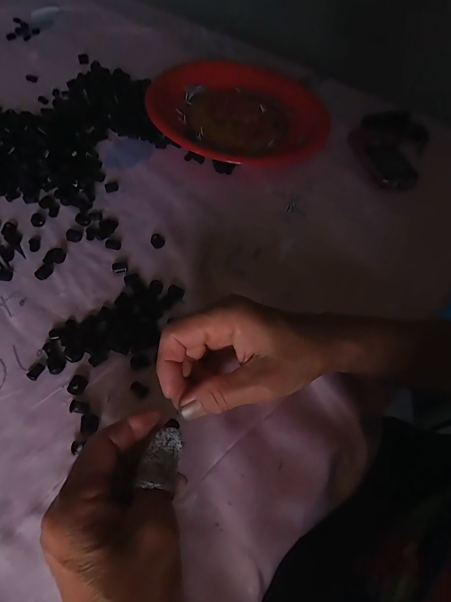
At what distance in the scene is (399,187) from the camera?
47.5 cm

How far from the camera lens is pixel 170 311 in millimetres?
355

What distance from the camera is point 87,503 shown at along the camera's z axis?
187 mm

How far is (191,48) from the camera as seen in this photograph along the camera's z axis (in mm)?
720

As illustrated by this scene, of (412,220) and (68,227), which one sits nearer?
(68,227)

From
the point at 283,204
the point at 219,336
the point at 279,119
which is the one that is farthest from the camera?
the point at 279,119

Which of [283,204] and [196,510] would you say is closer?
[196,510]

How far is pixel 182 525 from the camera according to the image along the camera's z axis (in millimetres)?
254

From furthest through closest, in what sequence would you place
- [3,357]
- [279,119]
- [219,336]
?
[279,119] → [3,357] → [219,336]

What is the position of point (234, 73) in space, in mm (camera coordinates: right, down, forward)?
(15, -370, 591)

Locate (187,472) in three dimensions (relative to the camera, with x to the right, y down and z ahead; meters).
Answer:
(-0.029, 0.129, 0.275)

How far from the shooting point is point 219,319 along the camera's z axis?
9.27 inches

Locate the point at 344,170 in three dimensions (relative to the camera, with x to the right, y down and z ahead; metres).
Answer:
(0.155, -0.169, 0.472)

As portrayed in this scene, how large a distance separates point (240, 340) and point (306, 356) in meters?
0.05

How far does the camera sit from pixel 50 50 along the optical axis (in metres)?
0.63

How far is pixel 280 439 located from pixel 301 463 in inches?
0.89

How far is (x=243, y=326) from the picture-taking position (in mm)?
238

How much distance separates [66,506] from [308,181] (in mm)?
423

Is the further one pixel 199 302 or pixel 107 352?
pixel 199 302

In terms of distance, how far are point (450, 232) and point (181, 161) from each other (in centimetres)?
36.5

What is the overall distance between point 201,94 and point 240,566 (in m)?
0.58

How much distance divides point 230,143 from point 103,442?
1.387ft

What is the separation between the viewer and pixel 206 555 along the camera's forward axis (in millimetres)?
243
